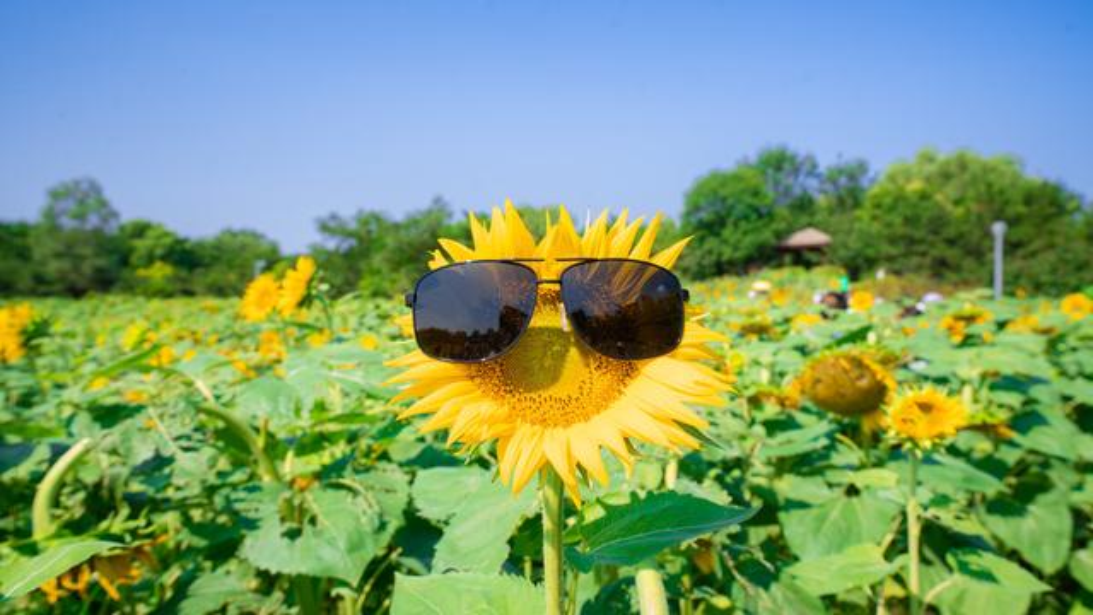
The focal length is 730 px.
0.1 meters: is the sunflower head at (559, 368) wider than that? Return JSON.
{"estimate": true}
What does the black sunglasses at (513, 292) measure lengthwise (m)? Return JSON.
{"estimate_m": 0.143}
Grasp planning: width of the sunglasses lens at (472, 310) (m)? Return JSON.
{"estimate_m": 0.067}
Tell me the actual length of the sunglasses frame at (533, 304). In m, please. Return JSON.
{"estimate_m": 0.149}
